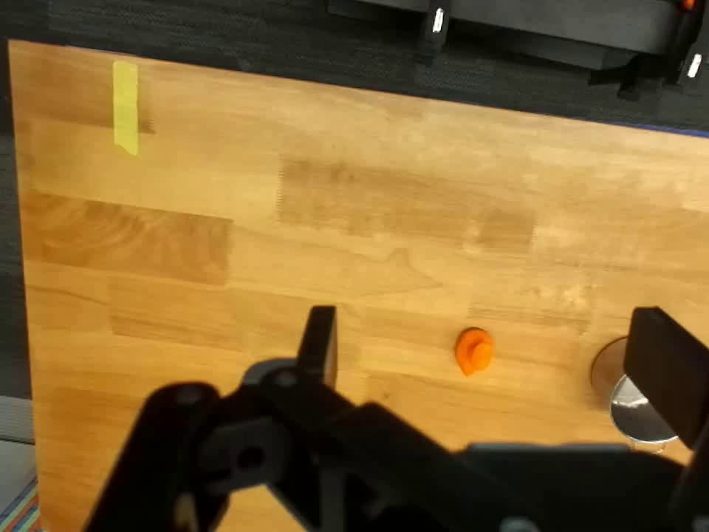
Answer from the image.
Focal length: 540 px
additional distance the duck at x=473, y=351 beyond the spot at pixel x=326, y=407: 48 centimetres
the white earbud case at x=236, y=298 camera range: white earbud case not found
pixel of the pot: x=636, y=414
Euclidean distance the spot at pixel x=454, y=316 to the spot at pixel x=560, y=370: 14 centimetres
